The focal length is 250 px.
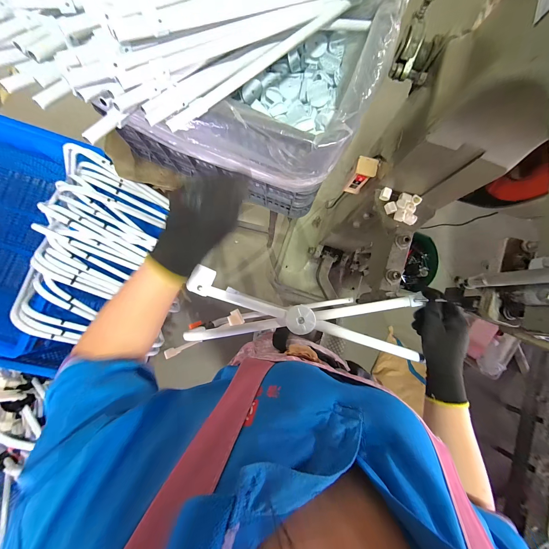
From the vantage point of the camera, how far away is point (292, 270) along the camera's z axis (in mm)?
1395

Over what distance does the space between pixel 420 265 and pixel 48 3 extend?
83.8 centimetres

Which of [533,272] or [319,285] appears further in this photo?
[319,285]

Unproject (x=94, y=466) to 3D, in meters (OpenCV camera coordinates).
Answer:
(-0.132, 0.141, 0.185)

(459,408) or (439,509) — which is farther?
(459,408)

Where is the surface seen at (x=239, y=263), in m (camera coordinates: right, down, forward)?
(-0.210, -0.064, 1.501)

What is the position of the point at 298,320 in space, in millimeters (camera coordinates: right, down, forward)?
(38, 73, 404)

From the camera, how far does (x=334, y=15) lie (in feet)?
1.521

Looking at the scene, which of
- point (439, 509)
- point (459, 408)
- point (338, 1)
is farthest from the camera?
point (338, 1)

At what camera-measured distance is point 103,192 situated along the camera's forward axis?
81.1 cm

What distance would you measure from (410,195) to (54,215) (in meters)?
0.987

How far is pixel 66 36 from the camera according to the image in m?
0.375

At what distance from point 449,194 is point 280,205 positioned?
1.406 feet

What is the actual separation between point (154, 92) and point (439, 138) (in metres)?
0.443

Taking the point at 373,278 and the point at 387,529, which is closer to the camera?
the point at 387,529

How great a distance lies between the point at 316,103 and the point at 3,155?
1.750 meters

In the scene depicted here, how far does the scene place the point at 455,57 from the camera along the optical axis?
1.351 feet

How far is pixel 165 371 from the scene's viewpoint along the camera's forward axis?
1841mm

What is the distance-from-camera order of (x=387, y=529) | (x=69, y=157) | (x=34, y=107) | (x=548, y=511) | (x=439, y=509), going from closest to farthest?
1. (x=387, y=529)
2. (x=439, y=509)
3. (x=548, y=511)
4. (x=69, y=157)
5. (x=34, y=107)

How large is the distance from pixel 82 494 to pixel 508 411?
2096 mm

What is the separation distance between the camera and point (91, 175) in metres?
0.809

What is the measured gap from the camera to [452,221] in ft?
4.969

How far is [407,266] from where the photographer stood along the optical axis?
662 millimetres
